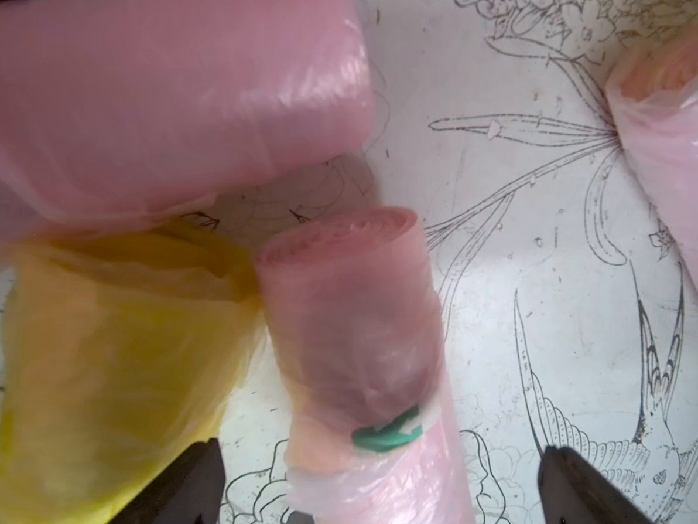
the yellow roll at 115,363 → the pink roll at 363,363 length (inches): 2.2
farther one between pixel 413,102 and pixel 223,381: pixel 413,102
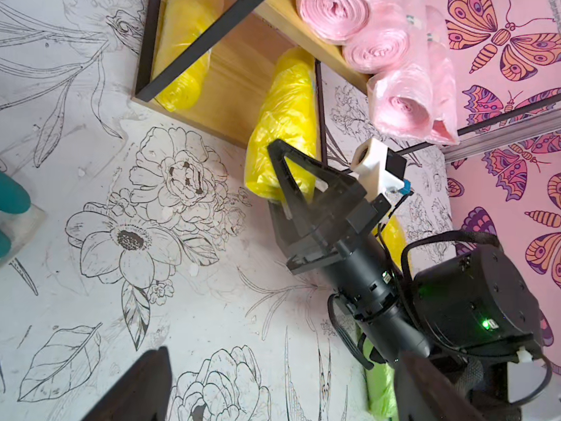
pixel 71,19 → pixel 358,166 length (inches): 11.6
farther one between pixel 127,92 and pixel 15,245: pixel 127,92
